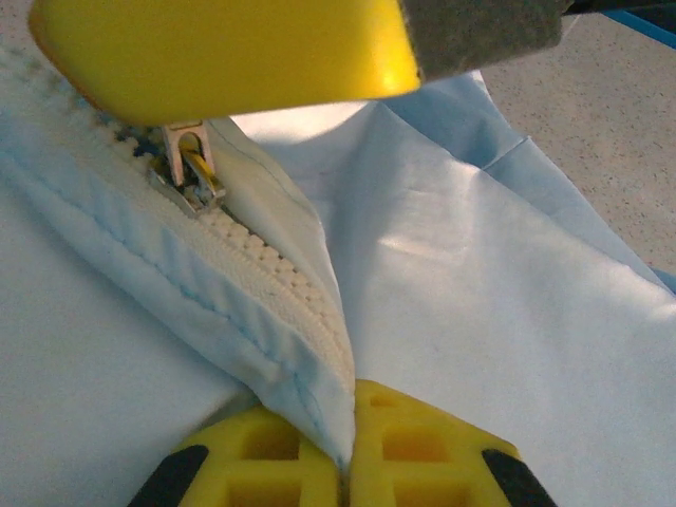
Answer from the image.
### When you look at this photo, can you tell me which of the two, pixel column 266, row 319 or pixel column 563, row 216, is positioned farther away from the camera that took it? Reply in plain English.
I'd go with pixel column 563, row 216.

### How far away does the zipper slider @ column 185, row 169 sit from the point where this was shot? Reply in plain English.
About 7.6 centimeters.

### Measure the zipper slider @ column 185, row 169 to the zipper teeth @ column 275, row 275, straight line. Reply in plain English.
The distance is about 2.6 centimeters.

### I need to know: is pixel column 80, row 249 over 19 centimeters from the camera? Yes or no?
No.

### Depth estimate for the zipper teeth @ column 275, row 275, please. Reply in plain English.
Somewhere near 7.8 centimeters.

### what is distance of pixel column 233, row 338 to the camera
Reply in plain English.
I'd estimate 7.5 centimeters.

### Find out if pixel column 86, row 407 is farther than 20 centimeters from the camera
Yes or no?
No.

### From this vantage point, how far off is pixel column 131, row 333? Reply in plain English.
Depth: 8.1 centimeters.

